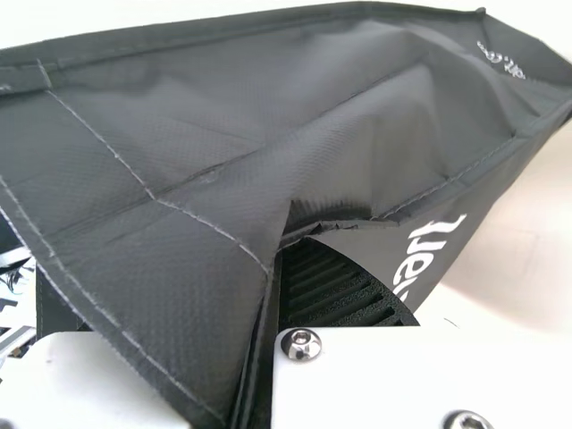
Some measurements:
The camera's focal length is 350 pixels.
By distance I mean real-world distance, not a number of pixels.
Q: I want to know how far the point at [548, 276] is from the point at [550, 311].
A: 35 millimeters
Q: What's the depth to the point at [493, 318]?
A: 374 millimeters
Q: Let me know whether the point at [548, 276] is farther from the camera than 200 millimeters.
A: Yes
